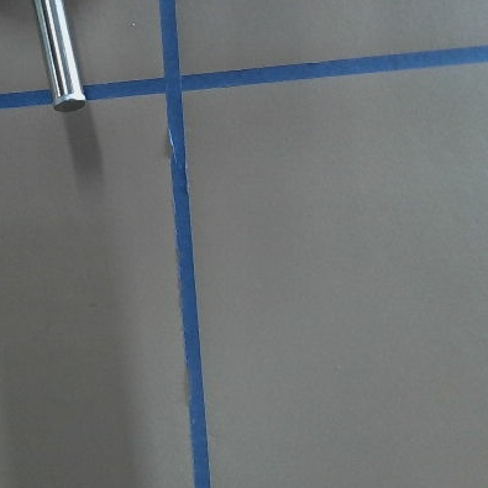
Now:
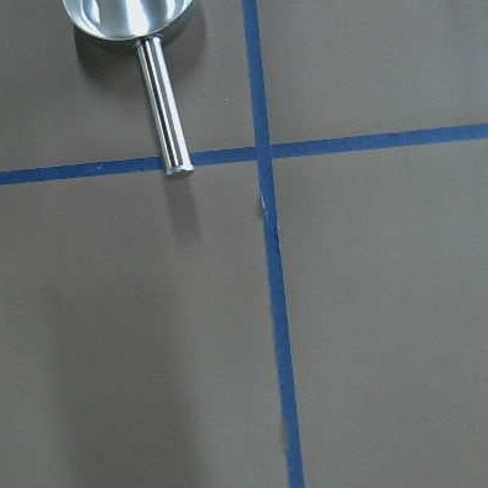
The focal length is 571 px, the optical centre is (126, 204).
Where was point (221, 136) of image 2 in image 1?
[127, 66]
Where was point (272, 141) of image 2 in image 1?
[182, 71]
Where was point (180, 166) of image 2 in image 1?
[70, 94]
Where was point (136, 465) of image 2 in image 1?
[33, 418]
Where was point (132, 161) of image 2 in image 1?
[30, 93]
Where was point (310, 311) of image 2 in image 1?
[218, 257]
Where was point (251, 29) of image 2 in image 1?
out of view
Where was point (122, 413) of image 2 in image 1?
[19, 365]
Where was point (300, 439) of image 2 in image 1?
[204, 389]
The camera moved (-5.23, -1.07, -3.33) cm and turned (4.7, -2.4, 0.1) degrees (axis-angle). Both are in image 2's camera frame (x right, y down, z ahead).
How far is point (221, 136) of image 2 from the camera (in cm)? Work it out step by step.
In image 1: (127, 66)
Lens distortion: small
Without the rotation = (127, 66) rotated by (-4.7, 2.4, -0.1) degrees = (151, 115)
Parallax in x = 151 - 221 = -70 px
Pixels from centre = 151 - 126 = 25 px
Depth = (focal length * move right - pixels from centre * move ahead) / parallax = (571 * (-5.23) - 25 * (-3.33)) / (-70) = (-2986.33 - (-83.25)) / (-70) = -2903.08 / (-70) = 41.5 cm
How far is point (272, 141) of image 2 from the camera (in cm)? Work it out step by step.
In image 1: (182, 71)
Lens distortion: small
Without the rotation = (182, 71) rotated by (-4.7, 2.4, -0.1) degrees = (205, 119)
Parallax in x = 205 - 272 = -67 px
Pixels from centre = 205 - 126 = 79 px
Depth = (focal length * move right - pixels from centre * move ahead) / parallax = (571 * (-5.23) - 79 * (-3.33)) / (-67) = (-2986.33 - (-263.07)) / (-67) = -2723.26 / (-67) = 40.6 cm
